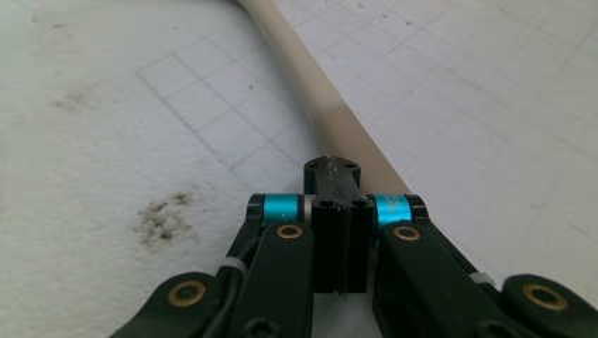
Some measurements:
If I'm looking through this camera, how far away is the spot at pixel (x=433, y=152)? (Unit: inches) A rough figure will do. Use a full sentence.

Measured from the camera, the spot at pixel (x=433, y=152) is 5 inches away.

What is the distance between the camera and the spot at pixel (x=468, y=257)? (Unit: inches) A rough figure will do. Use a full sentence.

Relative to the camera, the spot at pixel (x=468, y=257) sits at a depth of 4 inches.

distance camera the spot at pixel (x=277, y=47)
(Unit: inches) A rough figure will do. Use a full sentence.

The spot at pixel (x=277, y=47) lies at roughly 6 inches from the camera.

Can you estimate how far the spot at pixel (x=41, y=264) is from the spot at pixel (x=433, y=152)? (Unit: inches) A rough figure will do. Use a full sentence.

The segment joining the spot at pixel (x=433, y=152) and the spot at pixel (x=41, y=264) has a length of 6 inches.

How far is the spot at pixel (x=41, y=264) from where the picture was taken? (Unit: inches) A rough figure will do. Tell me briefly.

The depth of the spot at pixel (x=41, y=264) is 4 inches.

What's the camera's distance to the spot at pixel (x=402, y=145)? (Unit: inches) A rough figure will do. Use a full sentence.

The camera sees the spot at pixel (x=402, y=145) at a depth of 5 inches.

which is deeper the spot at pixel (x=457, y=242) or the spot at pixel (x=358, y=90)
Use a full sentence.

Checking the spot at pixel (x=457, y=242) against the spot at pixel (x=358, y=90), the farther from the camera turns out to be the spot at pixel (x=358, y=90).

